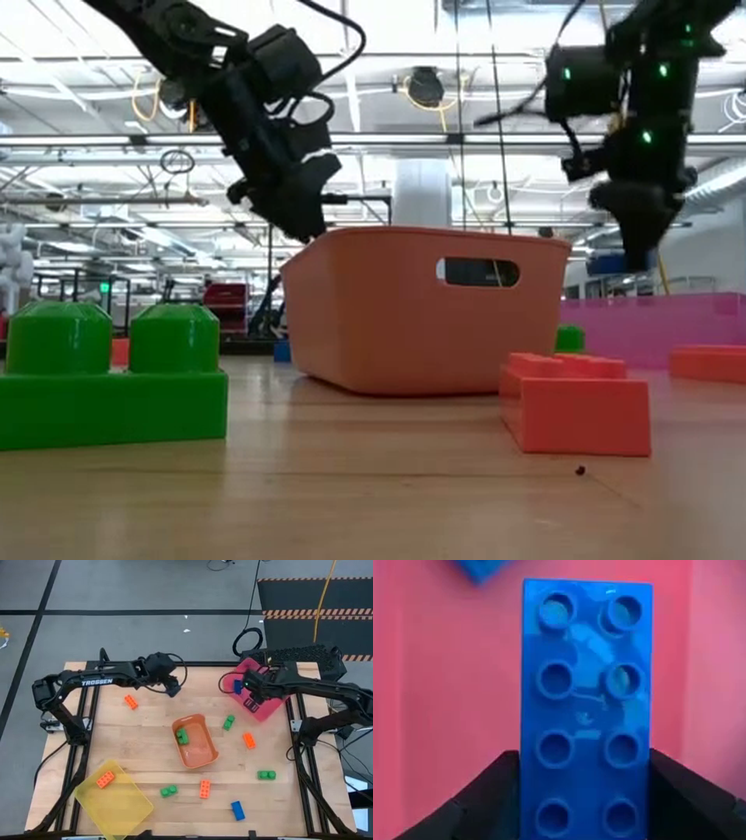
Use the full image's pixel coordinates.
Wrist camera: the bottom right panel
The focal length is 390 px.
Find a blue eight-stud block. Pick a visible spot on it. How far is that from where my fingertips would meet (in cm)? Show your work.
Where the fingertips would meet: pixel (577, 764), depth ≈ 10.9 cm
Blue eight-stud block: pixel (583, 709), depth ≈ 9.1 cm
Ahead = object depth - fingertip depth = 9.1 - 10.9 = -1.8 cm
Right of the fingertips ≈ 0.0 cm
Down from the fingertips ≈ -1.6 cm
Straight-line distance = √(ahead² + right² + down²) = √((-1.8)² + 0.0² + (-1.6)²) = 2.4 cm
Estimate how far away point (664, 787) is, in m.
0.083
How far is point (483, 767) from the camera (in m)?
0.198
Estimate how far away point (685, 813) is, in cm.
7.3
